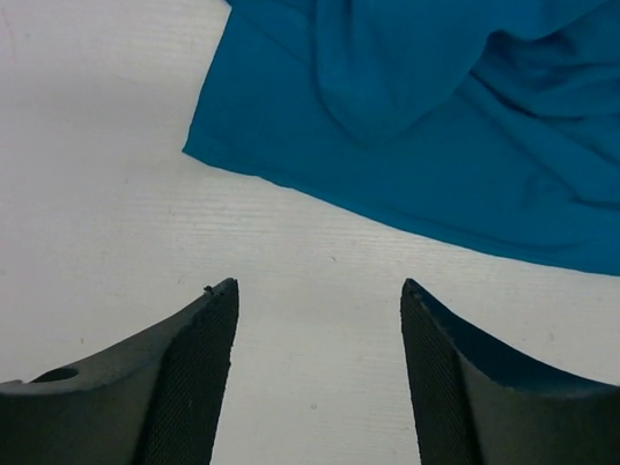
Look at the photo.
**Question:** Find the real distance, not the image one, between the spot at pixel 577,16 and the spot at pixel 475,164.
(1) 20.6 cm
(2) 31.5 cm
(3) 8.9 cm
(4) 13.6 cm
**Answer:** 3

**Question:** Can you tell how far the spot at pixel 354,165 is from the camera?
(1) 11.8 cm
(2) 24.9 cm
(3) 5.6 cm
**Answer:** 2

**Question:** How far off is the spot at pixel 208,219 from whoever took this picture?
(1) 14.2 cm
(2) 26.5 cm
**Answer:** 2

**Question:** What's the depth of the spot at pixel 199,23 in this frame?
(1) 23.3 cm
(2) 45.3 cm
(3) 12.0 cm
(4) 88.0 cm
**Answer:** 1

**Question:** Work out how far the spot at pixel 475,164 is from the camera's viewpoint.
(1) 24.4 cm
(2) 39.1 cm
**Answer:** 1

